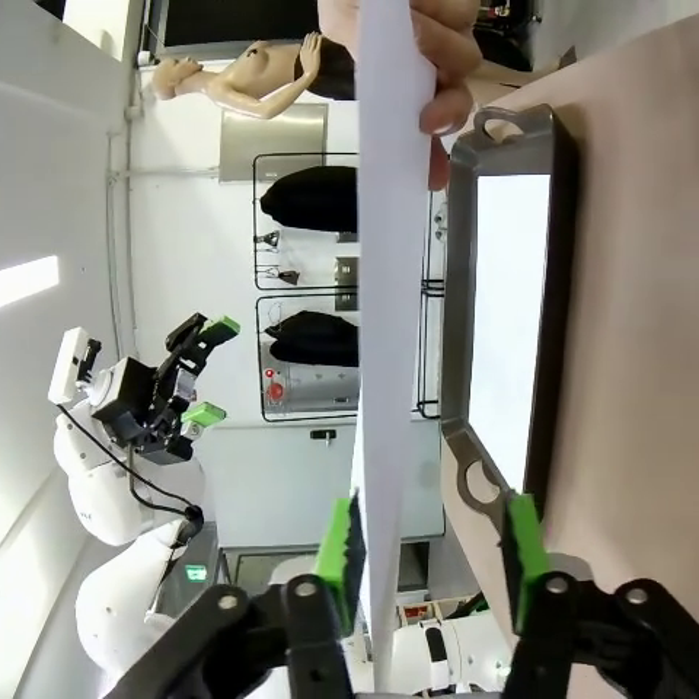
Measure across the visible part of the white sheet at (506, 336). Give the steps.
True size ~ 30.5 cm
Opposite edges: (501, 473), (514, 176)
Size in the image = sqrt((514 - 501)**2 + (473 - 176)**2) = 297 px
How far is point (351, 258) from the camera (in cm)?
392.3
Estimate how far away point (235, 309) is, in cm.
386.7
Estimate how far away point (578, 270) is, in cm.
38.0
